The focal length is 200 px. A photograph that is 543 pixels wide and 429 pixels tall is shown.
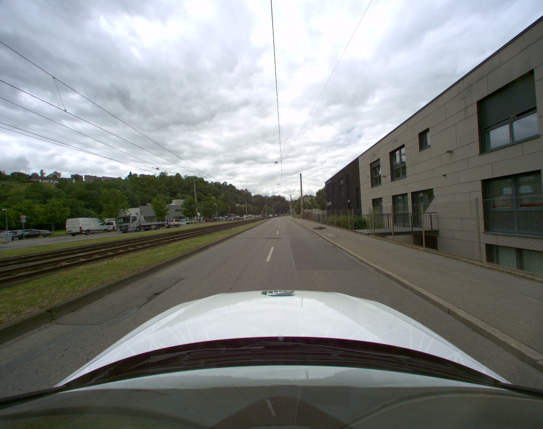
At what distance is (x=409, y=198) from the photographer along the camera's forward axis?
14004 millimetres

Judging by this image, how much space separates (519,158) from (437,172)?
12.9 feet

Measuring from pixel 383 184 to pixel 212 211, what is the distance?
6219cm

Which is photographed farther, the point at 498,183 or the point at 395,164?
the point at 395,164

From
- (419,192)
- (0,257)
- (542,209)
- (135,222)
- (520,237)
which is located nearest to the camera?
(542,209)

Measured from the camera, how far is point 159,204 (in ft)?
147

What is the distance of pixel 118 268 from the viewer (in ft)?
18.5

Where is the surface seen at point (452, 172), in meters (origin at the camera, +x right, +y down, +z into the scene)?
(9.03, -2.06, 10.35)

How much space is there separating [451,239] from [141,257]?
14554mm

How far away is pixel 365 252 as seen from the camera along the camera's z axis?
7315 mm

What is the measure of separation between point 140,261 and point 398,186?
16.4m

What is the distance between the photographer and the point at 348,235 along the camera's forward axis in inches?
482

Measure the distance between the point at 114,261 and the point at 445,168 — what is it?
50.9 feet

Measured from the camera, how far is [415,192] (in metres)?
13.6

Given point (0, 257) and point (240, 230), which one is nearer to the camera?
point (0, 257)

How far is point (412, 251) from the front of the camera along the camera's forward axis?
6931 mm

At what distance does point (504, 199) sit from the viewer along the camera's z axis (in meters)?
8.33

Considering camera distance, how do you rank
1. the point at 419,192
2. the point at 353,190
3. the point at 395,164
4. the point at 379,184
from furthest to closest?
the point at 353,190 > the point at 379,184 > the point at 395,164 > the point at 419,192

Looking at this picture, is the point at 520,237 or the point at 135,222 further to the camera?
the point at 135,222

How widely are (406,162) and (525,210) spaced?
24.0 feet

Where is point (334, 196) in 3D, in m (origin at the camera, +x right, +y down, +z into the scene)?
(9.99, -2.79, 34.47)

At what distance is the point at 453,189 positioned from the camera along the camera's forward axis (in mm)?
10386

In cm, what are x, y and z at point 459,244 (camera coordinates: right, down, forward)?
(922, 153, 1016)
